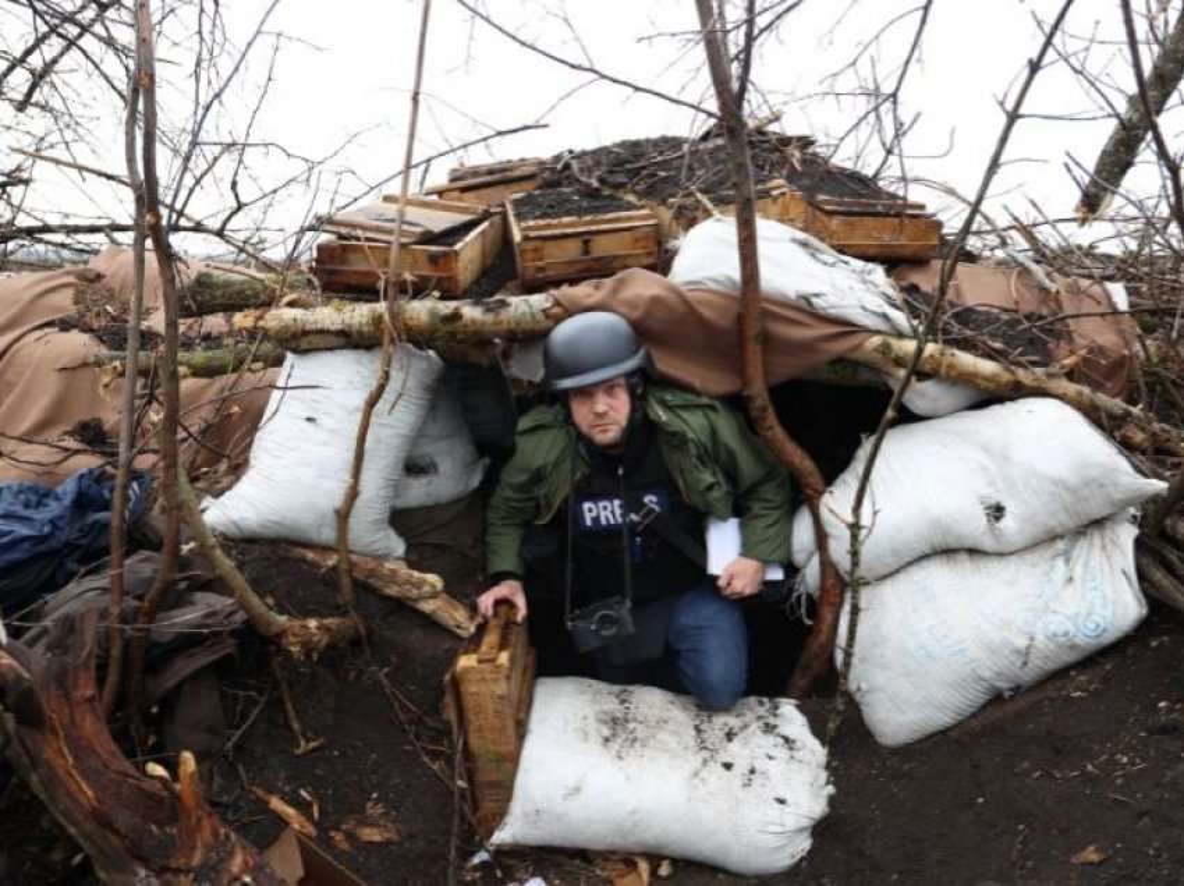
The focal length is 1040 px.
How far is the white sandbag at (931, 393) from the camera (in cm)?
322.5
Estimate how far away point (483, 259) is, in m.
3.73
